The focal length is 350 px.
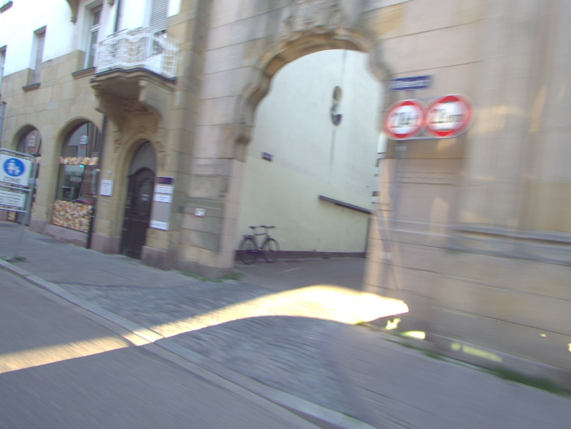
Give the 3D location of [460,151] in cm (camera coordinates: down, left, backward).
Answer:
(-88, -253, -505)

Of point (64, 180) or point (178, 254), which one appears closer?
point (178, 254)

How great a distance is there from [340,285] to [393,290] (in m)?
3.35

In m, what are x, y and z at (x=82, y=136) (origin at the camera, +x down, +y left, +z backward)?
(-2.63, 7.16, -12.63)

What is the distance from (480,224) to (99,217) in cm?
933

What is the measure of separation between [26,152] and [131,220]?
8900 mm

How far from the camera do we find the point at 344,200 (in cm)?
1533

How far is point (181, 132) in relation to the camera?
319 inches

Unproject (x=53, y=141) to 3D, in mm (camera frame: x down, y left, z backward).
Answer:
(-2335, 7733, -11959)

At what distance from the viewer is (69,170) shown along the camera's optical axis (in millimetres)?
12349

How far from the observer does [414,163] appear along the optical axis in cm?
540

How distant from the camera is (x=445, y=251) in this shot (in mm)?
4938

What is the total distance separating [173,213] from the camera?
8.07 meters

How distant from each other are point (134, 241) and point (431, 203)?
24.4 ft

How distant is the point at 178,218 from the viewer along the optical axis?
8192mm

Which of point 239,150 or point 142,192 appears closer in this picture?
point 239,150

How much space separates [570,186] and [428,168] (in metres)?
1.79

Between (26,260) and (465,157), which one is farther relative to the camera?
(26,260)

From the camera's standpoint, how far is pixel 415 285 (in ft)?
16.8

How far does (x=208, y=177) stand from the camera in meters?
8.02

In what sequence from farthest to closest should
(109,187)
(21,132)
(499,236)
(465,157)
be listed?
(21,132)
(109,187)
(465,157)
(499,236)

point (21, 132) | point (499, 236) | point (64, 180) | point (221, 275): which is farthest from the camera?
point (21, 132)

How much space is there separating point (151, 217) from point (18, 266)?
2.74m
